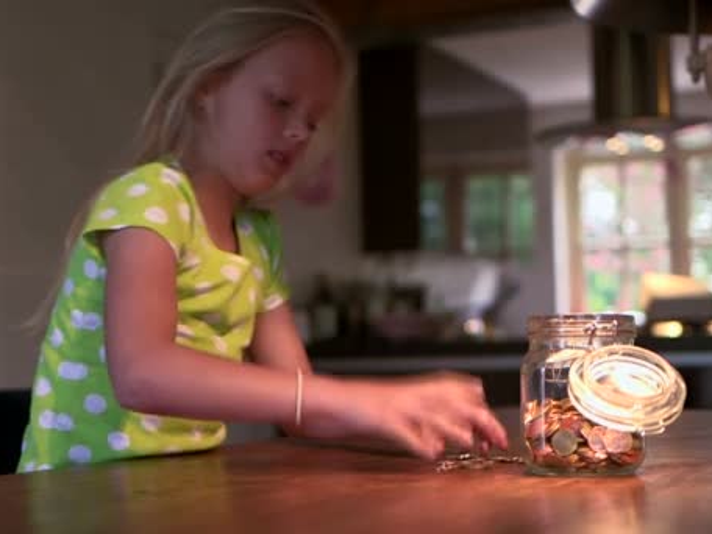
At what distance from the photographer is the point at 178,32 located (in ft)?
9.86

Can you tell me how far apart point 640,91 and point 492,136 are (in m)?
1.66

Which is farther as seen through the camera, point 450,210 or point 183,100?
point 450,210

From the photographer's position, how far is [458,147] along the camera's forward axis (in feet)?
15.4

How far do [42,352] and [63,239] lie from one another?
1.42m

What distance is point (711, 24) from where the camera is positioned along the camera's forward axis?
4.56ft

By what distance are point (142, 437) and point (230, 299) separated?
0.60ft

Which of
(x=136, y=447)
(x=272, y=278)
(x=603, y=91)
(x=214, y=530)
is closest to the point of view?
(x=214, y=530)

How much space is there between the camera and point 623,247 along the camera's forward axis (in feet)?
21.9

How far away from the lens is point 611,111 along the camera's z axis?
11.1 ft

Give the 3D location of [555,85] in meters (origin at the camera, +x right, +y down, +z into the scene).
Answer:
(1.11, -1.01, 5.94)

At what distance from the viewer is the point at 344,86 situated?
4.19 ft

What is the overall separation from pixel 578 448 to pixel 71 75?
2.04m

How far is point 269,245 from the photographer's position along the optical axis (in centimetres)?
132

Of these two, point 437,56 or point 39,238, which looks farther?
point 437,56

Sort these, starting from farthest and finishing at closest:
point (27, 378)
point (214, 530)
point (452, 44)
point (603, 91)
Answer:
point (452, 44) → point (603, 91) → point (27, 378) → point (214, 530)

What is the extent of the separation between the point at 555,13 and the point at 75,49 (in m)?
1.62

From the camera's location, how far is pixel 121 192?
105 cm

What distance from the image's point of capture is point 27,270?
7.94 ft

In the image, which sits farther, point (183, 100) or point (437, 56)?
point (437, 56)

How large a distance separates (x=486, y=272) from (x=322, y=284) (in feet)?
4.76

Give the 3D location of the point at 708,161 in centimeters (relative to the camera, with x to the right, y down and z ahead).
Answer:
(215, -64, 650)

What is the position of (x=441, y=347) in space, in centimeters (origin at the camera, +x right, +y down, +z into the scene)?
(25, 24, 314)
